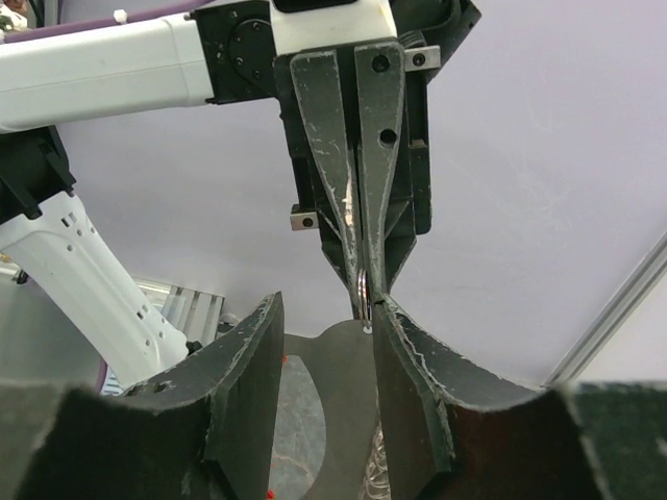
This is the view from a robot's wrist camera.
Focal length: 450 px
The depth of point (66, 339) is 605 millimeters.
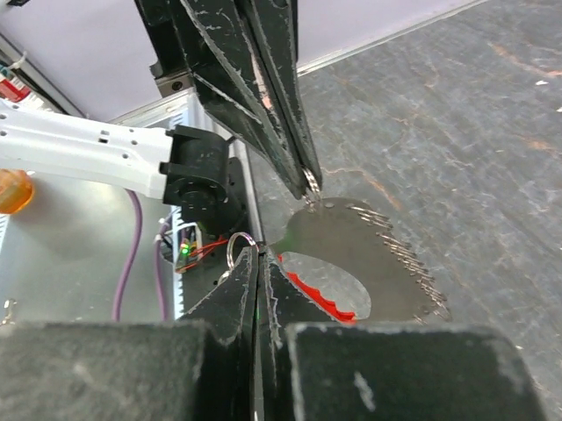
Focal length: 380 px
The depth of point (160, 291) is 485 millimeters.
